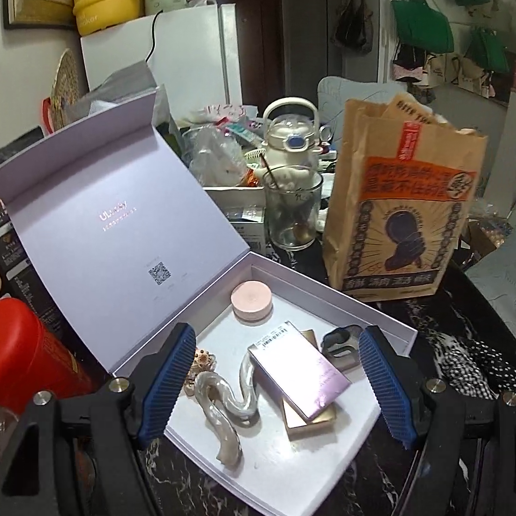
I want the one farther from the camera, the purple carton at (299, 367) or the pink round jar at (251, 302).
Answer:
pink round jar
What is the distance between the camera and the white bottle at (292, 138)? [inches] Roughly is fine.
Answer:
17
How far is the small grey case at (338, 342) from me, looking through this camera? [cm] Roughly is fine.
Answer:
27
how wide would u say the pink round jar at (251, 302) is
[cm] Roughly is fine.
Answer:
5
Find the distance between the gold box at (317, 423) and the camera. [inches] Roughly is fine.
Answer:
8
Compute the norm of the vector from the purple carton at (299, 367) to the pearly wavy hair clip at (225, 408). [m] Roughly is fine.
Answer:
0.09
